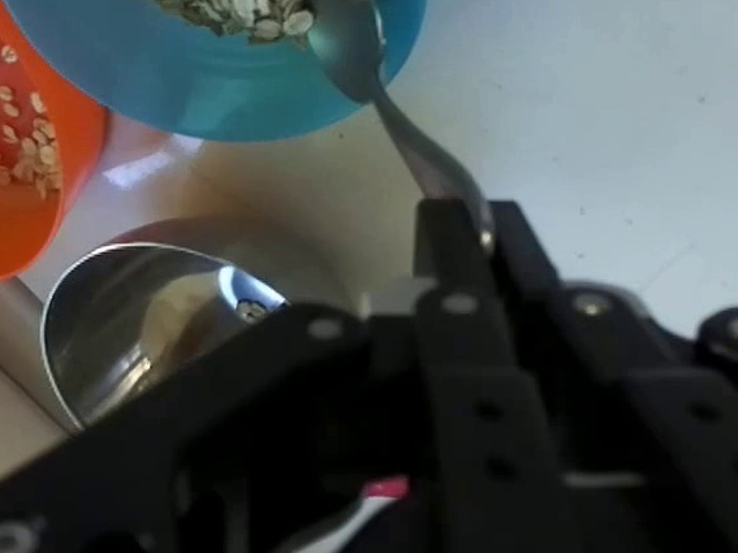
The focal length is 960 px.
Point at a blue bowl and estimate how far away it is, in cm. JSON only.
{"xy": [212, 87], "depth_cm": 29.3}
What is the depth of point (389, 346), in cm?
12.6
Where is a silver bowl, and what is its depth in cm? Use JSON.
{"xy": [184, 279], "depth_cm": 35.0}
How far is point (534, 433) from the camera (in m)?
0.094
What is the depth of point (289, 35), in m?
0.288
